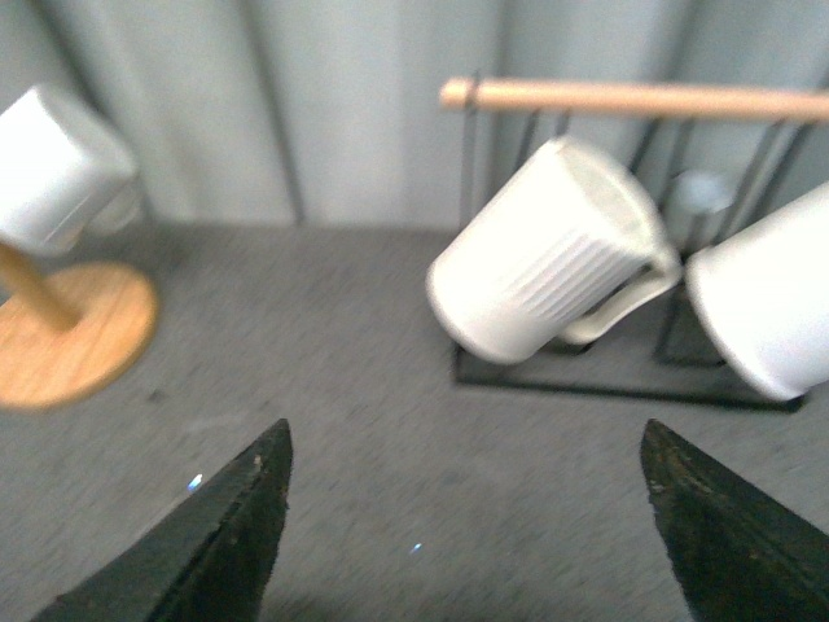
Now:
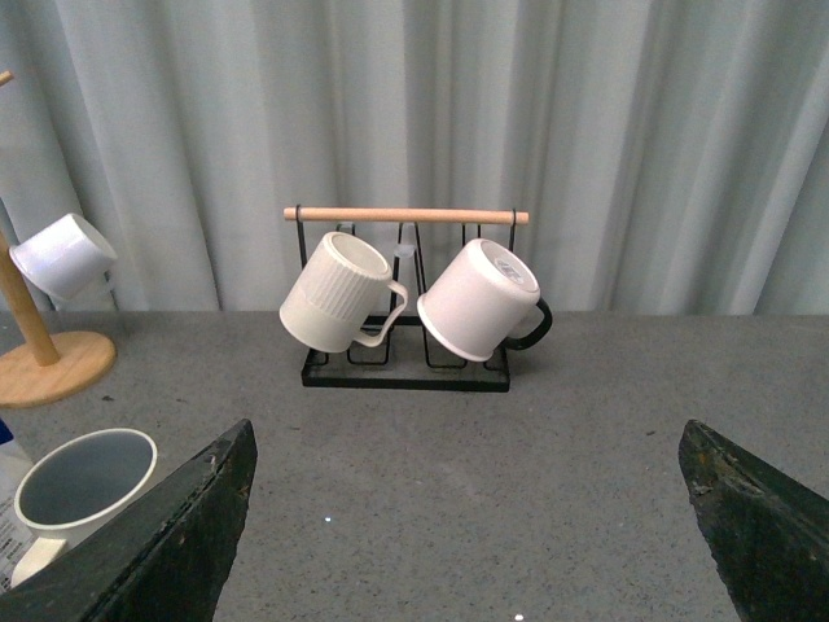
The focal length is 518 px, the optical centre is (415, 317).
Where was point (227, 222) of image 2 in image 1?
[308, 84]
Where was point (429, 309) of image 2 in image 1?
[732, 308]
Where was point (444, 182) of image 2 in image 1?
[706, 2]
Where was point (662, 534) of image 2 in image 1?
out of view
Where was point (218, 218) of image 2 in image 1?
[292, 77]
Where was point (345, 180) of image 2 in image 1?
[519, 2]
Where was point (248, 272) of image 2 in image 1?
[342, 167]
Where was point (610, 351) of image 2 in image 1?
out of view
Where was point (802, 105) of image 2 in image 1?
out of view
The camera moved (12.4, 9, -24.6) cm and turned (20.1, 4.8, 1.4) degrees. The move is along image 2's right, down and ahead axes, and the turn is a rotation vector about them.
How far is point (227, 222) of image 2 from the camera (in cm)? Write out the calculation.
In image 1: (308, 84)
Lens distortion: small
With the camera's turn undone = (308, 84) rotated by (-20.1, -4.8, -1.4) degrees = (270, 280)
Parallax in y = 280 − 222 = 58 px
Pixels from centre = 280 − 317 = -37 px
Depth = (focal length × move down − pixels from centre × move ahead) / parallax = (518 × 9 − (-37) × (-24.6)) / 58 = (4662 − 910.2) / 58 = 3751.8 / 58 = 64.7 cm
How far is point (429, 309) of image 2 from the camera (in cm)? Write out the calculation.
In image 1: (732, 308)
Lens distortion: small
With the camera's turn undone = (732, 308) rotated by (-20.1, -4.8, -1.4) degrees = (692, 485)
Parallax in x = 692 − 429 = 263 px
Pixels from centre = 692 − 415 = 277 px
Depth = (focal length × move right − pixels from centre × move ahead) / parallax = (518 × 12.4 − 277 × (-24.6)) / 263 = (6423.2 − (-6814.2)) / 263 = 13237.4 / 263 = 50.3 cm
